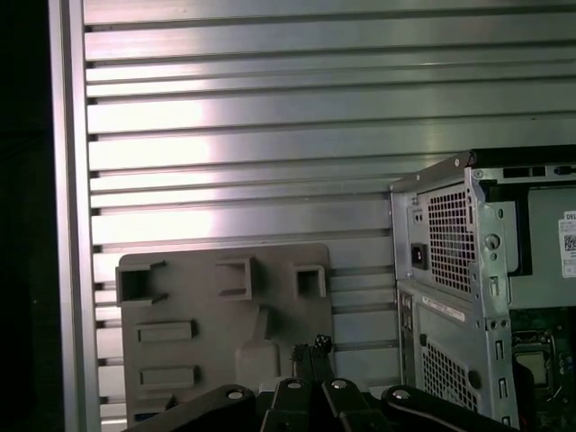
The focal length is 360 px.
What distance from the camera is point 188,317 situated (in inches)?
14.49

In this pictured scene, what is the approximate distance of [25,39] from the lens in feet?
3.98

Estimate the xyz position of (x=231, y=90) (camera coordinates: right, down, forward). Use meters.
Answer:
(-0.061, -0.140, 0.384)

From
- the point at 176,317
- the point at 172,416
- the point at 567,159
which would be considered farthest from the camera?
the point at 176,317

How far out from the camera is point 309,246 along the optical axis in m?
0.38

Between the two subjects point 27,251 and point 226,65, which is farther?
point 27,251

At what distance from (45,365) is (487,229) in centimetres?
143.1

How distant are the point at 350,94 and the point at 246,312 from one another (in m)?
0.26

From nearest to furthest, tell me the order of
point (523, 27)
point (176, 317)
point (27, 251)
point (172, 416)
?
point (172, 416), point (176, 317), point (523, 27), point (27, 251)

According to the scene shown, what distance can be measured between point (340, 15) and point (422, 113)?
14.0cm

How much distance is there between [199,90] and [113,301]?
0.24m

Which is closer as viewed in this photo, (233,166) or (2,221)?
(233,166)

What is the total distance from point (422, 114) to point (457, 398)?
279 mm

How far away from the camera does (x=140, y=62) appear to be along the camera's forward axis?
383 mm

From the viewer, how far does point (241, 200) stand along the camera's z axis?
0.38m

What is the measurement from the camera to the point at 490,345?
0.685ft

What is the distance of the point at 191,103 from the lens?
1.254ft

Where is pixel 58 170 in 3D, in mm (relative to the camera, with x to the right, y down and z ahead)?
(-245, -53, 375)

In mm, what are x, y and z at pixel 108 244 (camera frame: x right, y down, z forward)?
(-191, 26, 377)

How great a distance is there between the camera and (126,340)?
366 mm

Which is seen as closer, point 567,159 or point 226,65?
point 567,159

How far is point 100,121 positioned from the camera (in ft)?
1.25

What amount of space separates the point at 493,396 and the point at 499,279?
0.225 ft
